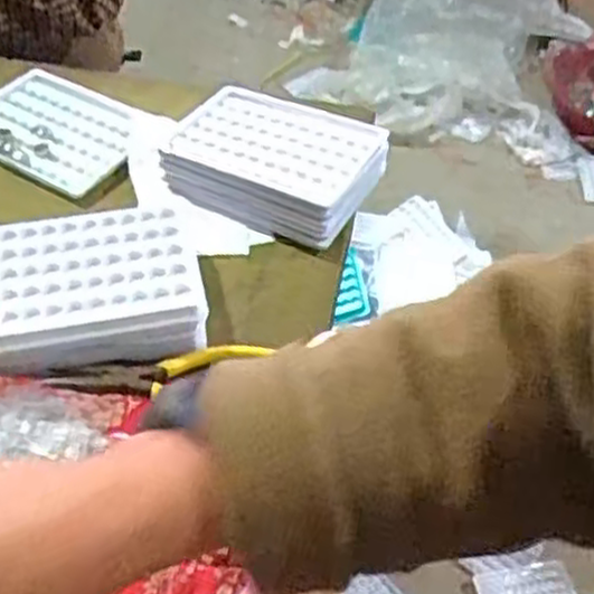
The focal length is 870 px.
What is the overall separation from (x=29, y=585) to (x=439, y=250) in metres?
0.835

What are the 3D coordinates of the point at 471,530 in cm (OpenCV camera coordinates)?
(6.2, 8.3, 31.1)

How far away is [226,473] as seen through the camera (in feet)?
0.937

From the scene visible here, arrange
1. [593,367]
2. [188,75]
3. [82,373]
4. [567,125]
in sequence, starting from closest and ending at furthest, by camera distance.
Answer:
[593,367]
[82,373]
[188,75]
[567,125]

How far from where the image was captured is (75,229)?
19.87 inches

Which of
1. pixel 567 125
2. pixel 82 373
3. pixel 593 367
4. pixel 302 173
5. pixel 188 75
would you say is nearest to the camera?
pixel 593 367

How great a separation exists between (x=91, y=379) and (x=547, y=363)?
0.834ft

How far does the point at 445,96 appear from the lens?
5.972ft

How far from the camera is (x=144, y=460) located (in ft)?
0.973

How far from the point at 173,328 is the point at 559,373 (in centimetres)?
23.6

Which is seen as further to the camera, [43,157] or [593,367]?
[43,157]

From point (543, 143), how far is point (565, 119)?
4.82 inches

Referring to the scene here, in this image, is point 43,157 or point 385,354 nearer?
point 385,354

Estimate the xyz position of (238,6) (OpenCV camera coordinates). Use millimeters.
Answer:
(-140, -701, 2077)

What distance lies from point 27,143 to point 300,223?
0.208 meters

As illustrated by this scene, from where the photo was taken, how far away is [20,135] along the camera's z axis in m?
0.605

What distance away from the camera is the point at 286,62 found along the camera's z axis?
1997 mm

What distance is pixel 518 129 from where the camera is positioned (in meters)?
1.817

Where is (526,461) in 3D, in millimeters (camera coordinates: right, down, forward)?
(78, 56, 297)

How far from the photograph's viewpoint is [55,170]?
1.903ft

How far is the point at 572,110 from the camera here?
6.080ft

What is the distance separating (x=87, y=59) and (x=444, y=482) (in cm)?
67.0

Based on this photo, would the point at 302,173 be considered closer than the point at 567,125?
Yes
